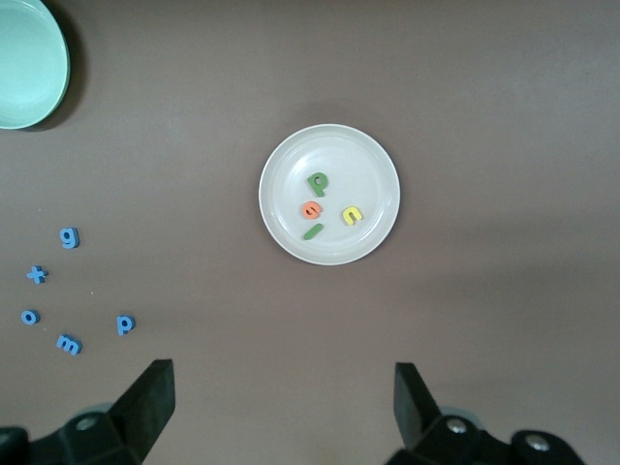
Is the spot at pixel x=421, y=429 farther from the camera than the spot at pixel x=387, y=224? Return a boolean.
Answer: false
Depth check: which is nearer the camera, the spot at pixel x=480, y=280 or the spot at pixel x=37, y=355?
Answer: spot at pixel x=480, y=280
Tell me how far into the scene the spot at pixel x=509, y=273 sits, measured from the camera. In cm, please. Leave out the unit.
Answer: 55.0
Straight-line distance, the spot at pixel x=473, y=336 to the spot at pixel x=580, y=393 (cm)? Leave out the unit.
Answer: 19.0
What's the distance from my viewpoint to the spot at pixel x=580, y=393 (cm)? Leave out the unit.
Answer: 57.3
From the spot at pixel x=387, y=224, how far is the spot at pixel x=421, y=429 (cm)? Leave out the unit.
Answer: 43.3
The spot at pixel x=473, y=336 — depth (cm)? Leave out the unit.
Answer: 57.2
